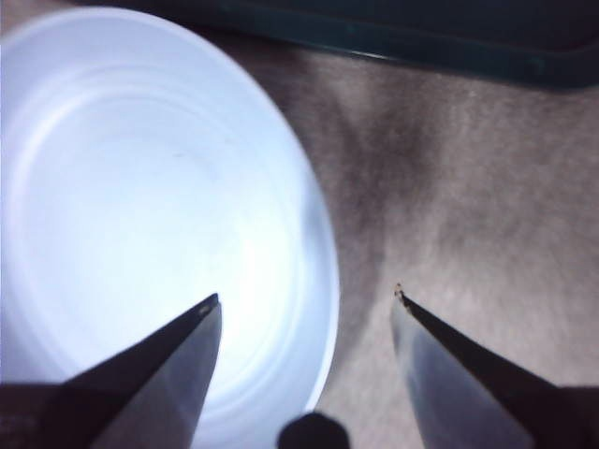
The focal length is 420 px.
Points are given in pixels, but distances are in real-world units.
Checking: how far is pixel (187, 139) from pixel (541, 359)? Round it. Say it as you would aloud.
sixteen centimetres
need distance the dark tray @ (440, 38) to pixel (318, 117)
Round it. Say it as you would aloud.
five centimetres
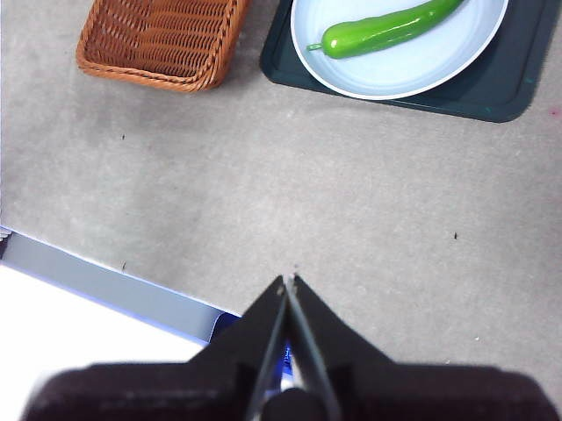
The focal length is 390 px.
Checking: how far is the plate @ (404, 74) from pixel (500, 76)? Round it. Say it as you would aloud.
eight centimetres
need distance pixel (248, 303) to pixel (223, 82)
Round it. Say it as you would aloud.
twenty-five centimetres
